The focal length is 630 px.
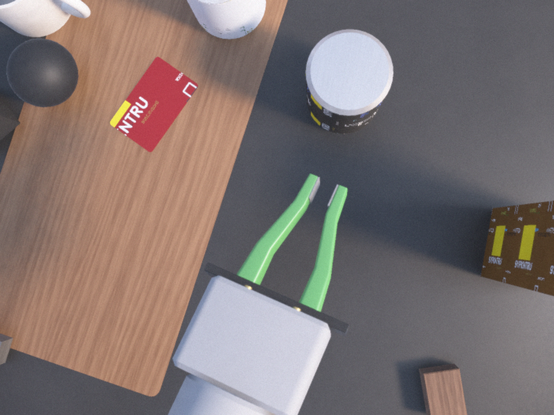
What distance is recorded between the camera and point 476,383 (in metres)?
0.627

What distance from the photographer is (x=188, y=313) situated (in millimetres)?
644

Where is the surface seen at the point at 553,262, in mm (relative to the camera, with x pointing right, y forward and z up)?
(197, 451, -39)

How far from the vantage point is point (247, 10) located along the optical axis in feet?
1.927

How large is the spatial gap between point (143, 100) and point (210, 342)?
0.340 metres

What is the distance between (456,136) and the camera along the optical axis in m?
0.637

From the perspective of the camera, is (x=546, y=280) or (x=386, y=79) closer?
(x=546, y=280)

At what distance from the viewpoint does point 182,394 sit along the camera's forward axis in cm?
38.6

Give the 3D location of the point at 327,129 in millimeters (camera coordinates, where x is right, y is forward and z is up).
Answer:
(50, 636, 78)

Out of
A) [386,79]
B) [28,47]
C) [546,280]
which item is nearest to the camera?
[546,280]

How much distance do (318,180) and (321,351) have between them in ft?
0.377

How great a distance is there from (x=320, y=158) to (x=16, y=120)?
0.316 meters

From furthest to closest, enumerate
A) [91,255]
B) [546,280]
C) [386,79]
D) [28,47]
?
[91,255] > [28,47] > [386,79] > [546,280]

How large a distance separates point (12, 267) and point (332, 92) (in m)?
0.378

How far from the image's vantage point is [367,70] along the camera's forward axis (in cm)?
53.3

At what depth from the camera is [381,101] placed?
53.6 cm

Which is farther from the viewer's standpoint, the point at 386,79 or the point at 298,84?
the point at 298,84

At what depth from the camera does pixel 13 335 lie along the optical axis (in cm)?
65.2

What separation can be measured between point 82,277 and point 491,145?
43.6 centimetres

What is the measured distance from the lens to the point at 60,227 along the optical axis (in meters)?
0.654

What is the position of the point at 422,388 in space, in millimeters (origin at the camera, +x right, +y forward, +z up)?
(144, 625, -179)

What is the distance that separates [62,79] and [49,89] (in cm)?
1.6
